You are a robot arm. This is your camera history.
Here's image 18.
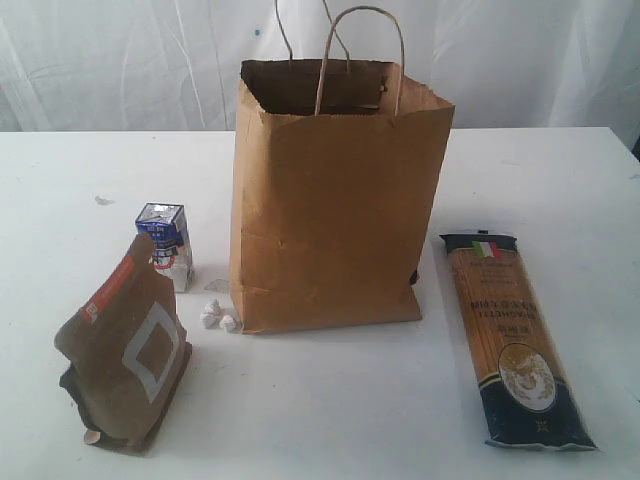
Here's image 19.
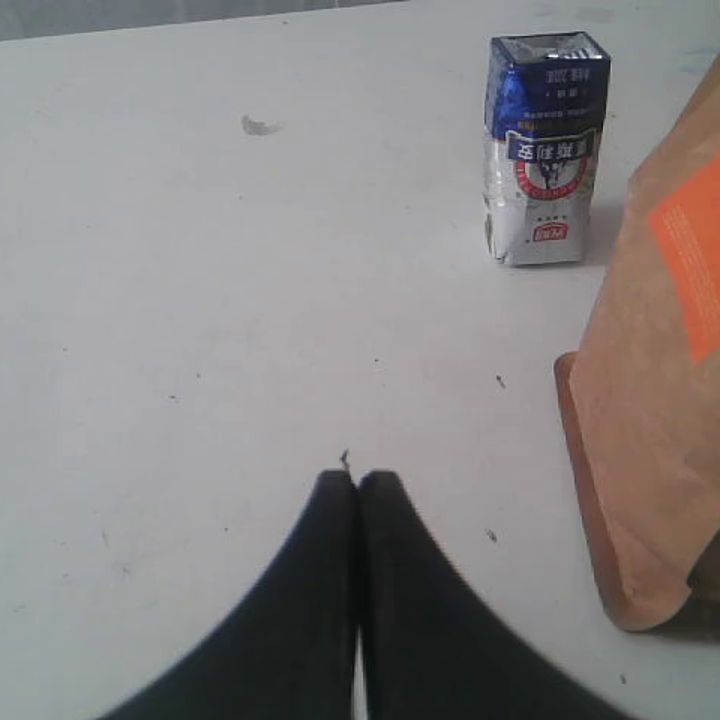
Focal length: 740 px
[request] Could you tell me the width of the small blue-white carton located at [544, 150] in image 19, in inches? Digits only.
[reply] 2.0
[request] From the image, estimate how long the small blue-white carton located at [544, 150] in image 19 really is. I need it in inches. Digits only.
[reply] 4.1
